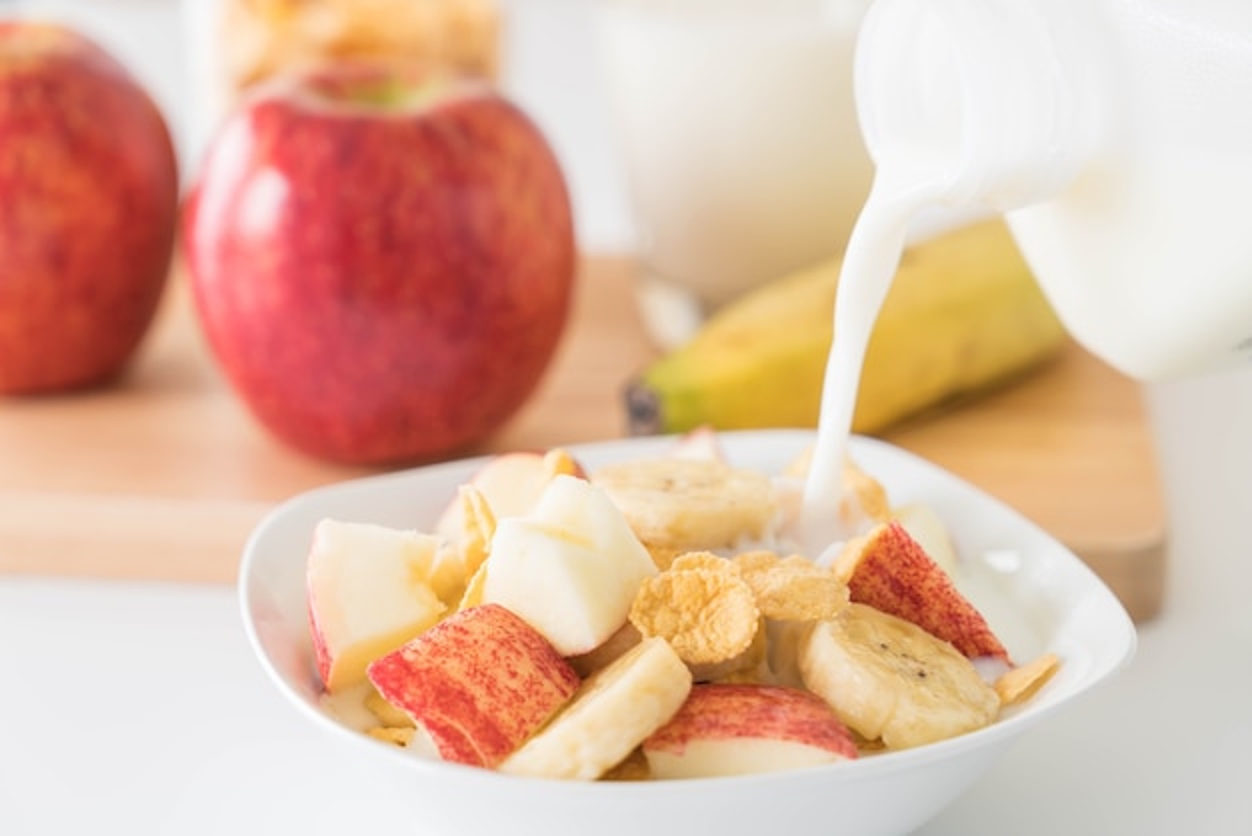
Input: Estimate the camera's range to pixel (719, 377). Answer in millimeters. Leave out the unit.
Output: 636
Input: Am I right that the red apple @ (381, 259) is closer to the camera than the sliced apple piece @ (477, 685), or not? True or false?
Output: False
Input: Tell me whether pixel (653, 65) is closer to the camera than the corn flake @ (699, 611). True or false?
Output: False
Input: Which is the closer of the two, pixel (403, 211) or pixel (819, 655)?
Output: pixel (819, 655)
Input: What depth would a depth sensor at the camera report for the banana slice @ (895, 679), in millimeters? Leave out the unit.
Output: 453
